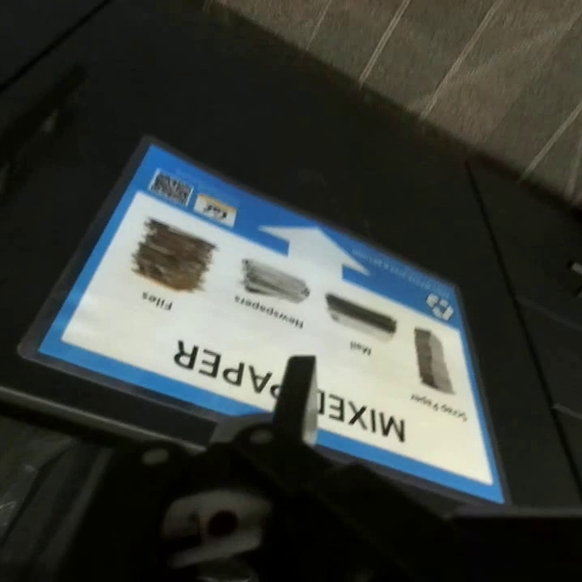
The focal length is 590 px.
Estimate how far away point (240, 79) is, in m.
0.599
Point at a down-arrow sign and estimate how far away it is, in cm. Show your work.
Location: (278, 324)
Edge pixels: (93, 246), (476, 379)
Apparent span = √((476 − 93)² + (379 − 246)²) = 405 px
Physical span ≈ 27.6 cm
Distance from the camera = focal length × physical span / apparent span = 590 × 27.6 / 405 = 40.2 cm
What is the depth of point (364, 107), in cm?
73.9
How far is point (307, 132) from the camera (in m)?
0.595
